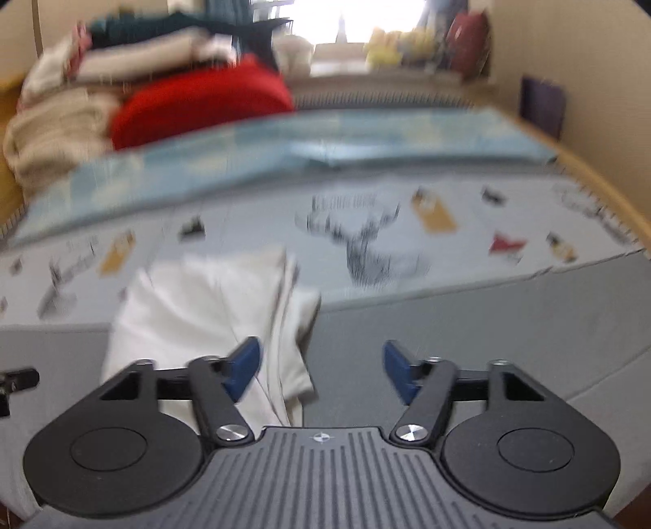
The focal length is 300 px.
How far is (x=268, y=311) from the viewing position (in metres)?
0.345

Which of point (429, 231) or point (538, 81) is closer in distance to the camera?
point (429, 231)

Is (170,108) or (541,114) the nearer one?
(170,108)

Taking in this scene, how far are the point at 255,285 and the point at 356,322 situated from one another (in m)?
0.135

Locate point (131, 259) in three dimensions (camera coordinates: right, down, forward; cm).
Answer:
(-37.2, -2.7, 51.0)

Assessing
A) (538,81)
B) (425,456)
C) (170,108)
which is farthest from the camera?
(538,81)

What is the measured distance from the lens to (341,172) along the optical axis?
68.1cm

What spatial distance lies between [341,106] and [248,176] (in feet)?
2.232

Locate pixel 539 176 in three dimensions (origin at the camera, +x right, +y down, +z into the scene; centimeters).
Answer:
(59.1, -26.4, 64.9)

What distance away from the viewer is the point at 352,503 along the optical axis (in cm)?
3.9

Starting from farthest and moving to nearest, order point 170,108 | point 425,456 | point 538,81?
point 538,81, point 170,108, point 425,456

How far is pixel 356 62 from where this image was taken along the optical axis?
1276 millimetres

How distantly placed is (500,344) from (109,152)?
1.124 meters

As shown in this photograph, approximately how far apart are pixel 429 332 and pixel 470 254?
0.578 feet

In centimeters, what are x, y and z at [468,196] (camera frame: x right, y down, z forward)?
(30.7, -16.1, 57.6)

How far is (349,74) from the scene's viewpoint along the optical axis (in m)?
1.139

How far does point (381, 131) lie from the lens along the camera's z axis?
0.805 m

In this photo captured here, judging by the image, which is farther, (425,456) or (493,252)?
(493,252)

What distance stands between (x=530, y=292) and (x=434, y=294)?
158 millimetres

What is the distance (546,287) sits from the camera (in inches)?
15.09

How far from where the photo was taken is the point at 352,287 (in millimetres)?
420

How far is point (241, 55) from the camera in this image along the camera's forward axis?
31.83 inches

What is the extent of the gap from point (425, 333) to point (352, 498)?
1.106ft
